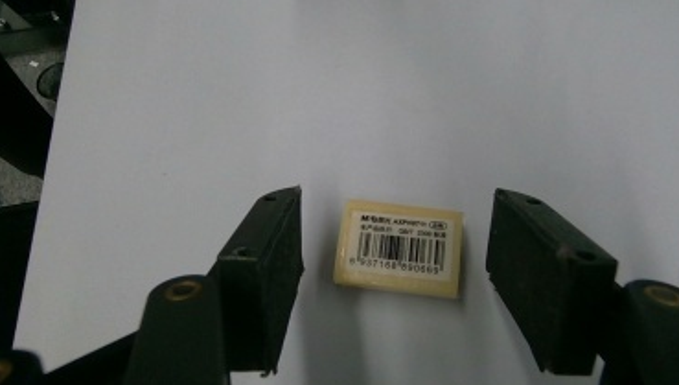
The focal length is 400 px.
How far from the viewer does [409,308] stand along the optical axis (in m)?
0.112

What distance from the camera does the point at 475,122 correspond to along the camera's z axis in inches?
5.02

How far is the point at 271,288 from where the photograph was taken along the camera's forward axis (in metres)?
0.072

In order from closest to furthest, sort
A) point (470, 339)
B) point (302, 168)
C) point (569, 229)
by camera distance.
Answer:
1. point (569, 229)
2. point (470, 339)
3. point (302, 168)

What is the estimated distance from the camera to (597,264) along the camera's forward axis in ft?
0.202

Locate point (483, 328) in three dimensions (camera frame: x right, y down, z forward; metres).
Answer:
(0.039, 0.037, 0.108)

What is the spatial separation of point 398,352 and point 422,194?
4.6cm

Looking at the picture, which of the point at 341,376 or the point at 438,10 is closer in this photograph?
the point at 341,376

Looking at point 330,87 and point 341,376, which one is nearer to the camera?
point 341,376

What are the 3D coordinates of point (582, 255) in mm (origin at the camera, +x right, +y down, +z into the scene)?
(41, 10, 65)

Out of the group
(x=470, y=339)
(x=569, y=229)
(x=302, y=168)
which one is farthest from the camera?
(x=302, y=168)

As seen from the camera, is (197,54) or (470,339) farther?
(197,54)

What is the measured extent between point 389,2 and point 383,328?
0.373ft

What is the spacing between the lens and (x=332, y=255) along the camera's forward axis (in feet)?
0.389

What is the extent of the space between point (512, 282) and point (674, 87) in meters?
0.100

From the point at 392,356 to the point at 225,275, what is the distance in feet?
0.201

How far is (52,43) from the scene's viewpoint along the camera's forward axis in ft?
3.469

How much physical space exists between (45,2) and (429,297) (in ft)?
4.429

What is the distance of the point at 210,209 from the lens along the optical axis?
0.419 ft

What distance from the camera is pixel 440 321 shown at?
110 mm

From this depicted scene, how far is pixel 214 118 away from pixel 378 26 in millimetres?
67

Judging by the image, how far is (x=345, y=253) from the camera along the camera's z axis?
0.106 meters

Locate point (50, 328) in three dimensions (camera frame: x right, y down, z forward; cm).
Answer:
(-8.5, 4.0, 12.1)
